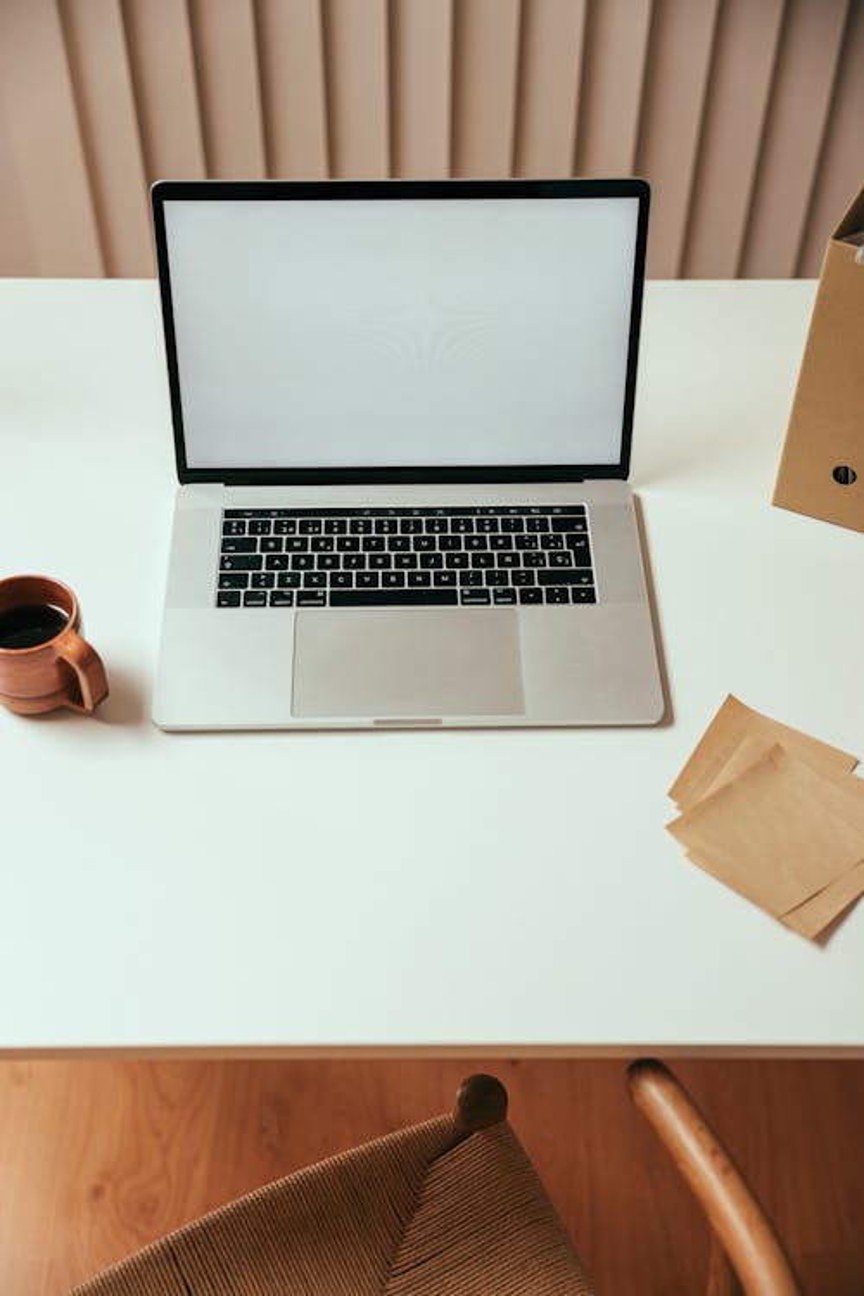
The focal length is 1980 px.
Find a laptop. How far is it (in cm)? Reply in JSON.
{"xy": [401, 455], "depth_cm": 148.1}
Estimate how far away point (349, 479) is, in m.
1.484
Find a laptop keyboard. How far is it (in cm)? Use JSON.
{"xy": [406, 557], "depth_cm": 144.2}
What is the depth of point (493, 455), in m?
1.481
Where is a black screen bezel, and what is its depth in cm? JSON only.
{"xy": [394, 192], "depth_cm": 139.6}
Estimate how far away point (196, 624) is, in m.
1.403
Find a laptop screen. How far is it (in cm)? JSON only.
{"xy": [400, 327], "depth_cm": 143.9}
